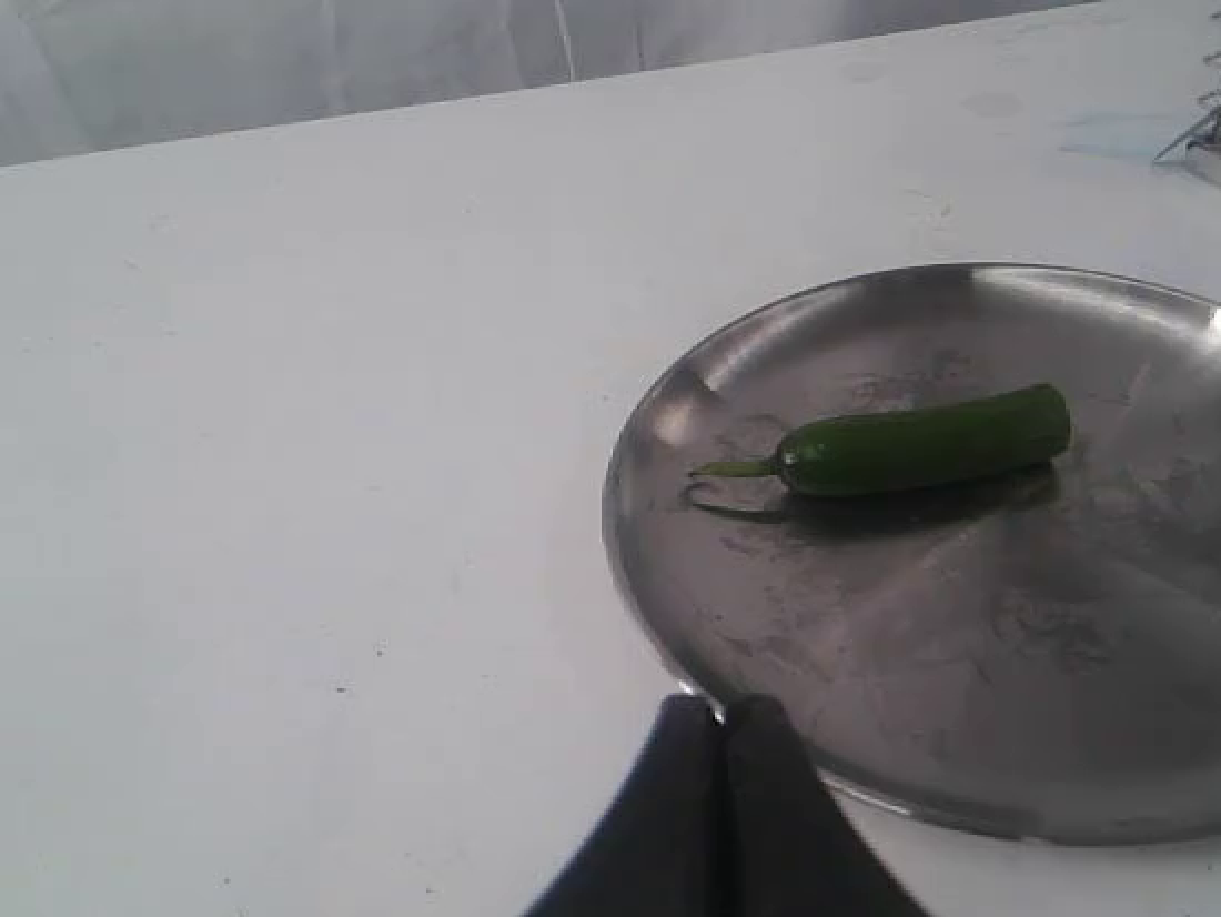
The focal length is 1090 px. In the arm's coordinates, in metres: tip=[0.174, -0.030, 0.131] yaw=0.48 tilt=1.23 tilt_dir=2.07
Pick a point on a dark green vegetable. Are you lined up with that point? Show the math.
Dark green vegetable: pixel (924, 440)
Going straight down, the gripper lands: below the image
Error right in the image ≈ 0.063 m
Error up in the image ≈ 0.213 m
Image right, in the arm's axes = (cos(yaw), sin(yaw)) = (cos(0.48), sin(0.48)) = (0.887, 0.462)
Image up, in the arm's axes = (-sin(yaw), cos(yaw)) = (-0.462, 0.887)
Move = error right × image right + error up × image up = 0.063 × (0.887, 0.462) + 0.213 × (-0.462, 0.887) = (-0.043, 0.218) m
New position = tip + move = (0.174, -0.030) + (-0.043, 0.218) = (0.131, 0.188) m
Length of the move = √((-0.043)² + 0.218²) = 0.222 m
Lined up (within 0.02 m)? 0.222 ≥ 0.02, so no
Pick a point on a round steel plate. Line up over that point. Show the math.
Round steel plate: pixel (1155, 664)
Going straight down, the gripper lands: below the image
Error right in the image ≈ 0.116 m
Error up in the image ≈ 0.130 m
Image right, in the arm's axes = (cos(yaw), sin(yaw)) = (cos(0.48), sin(0.48)) = (0.887, 0.462)
Image up, in the arm's axes = (-sin(yaw), cos(yaw)) = (-0.462, 0.887)
Move = error right × image right + error up × image up = 0.116 × (0.887, 0.462) + 0.130 × (-0.462, 0.887) = (0.043, 0.169) m
New position = tip + move = (0.174, -0.030) + (0.043, 0.169) = (0.217, 0.139) m
Length of the move = √(0.043² + 0.169²) = 0.174 m
Lined up to begin with (within 0.02 m)? 0.174 ≥ 0.02, so no
